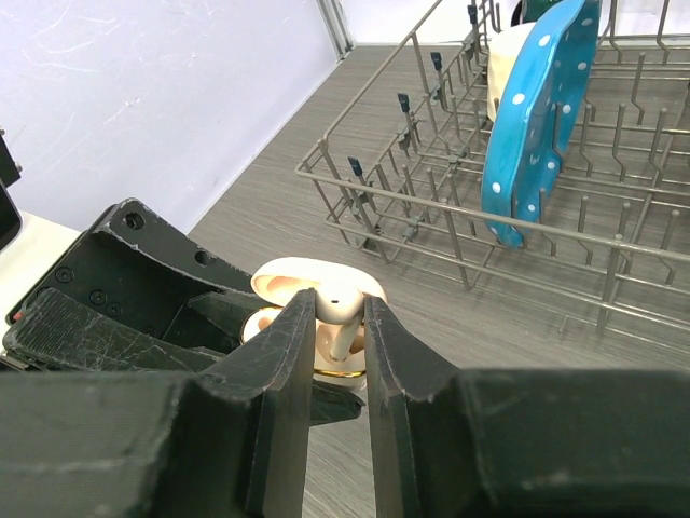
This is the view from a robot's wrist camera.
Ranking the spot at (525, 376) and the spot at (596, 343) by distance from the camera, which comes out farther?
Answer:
the spot at (596, 343)
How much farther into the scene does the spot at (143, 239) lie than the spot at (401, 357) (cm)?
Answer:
8.5 cm
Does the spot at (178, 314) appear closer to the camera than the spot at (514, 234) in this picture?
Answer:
yes
